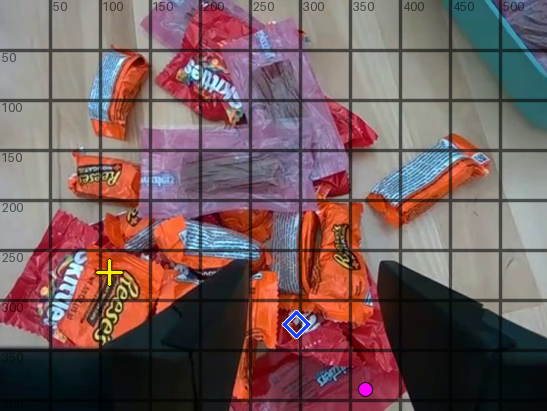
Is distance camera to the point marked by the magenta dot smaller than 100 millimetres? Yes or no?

No

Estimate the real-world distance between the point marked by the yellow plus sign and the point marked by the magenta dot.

168 millimetres

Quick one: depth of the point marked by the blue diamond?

213 millimetres

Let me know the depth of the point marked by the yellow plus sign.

230 millimetres

